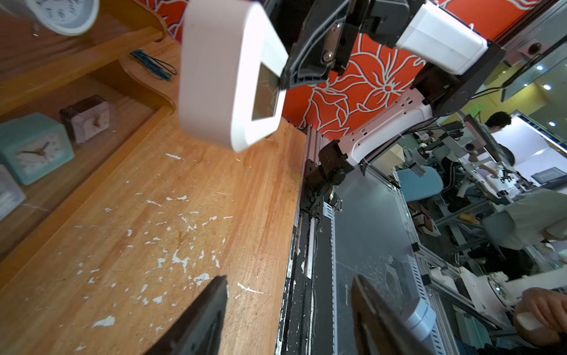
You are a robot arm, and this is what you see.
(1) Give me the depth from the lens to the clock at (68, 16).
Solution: About 223 millimetres.
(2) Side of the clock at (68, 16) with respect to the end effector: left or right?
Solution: Left.
